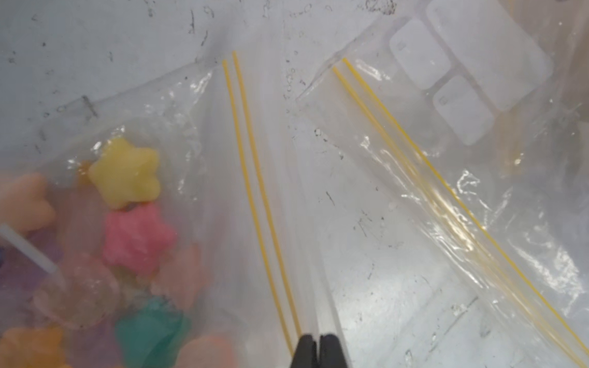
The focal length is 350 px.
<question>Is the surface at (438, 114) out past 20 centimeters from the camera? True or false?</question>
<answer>False</answer>
